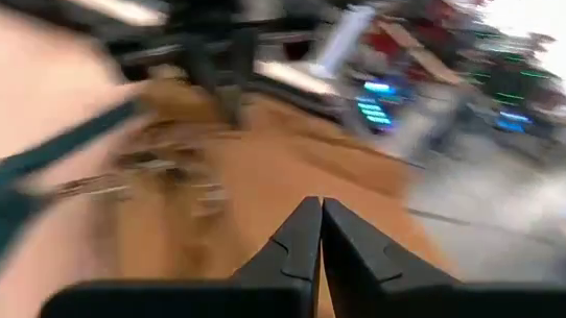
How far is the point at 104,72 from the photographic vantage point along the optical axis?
0.434m

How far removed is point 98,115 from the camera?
0.373 meters

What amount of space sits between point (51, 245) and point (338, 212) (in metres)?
0.253

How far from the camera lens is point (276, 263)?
0.211ft

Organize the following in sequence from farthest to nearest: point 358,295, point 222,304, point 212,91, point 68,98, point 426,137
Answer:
point 426,137 > point 68,98 > point 212,91 > point 358,295 > point 222,304

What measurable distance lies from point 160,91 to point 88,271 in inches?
6.71

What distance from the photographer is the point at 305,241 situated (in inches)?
2.88

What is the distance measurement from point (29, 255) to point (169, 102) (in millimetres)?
167

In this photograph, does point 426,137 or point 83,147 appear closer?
point 83,147

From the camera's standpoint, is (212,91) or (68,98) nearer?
(212,91)

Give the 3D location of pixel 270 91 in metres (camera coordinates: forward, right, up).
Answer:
(0.603, -0.021, 0.121)

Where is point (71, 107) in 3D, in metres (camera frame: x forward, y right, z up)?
(0.363, -0.226, 0.055)

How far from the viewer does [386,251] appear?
0.069 m

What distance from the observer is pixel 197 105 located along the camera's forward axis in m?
0.335

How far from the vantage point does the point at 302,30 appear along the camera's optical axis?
31.0 centimetres

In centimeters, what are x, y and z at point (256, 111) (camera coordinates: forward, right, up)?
(40.9, -3.2, 5.8)

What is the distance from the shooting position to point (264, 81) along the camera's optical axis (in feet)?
2.026

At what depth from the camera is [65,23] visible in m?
0.456

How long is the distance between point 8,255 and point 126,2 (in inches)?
17.88

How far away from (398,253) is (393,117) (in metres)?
3.722

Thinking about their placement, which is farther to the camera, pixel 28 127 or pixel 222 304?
pixel 28 127

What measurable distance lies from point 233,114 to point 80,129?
18.1cm

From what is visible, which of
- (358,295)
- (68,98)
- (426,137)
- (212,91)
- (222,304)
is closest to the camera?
(222,304)
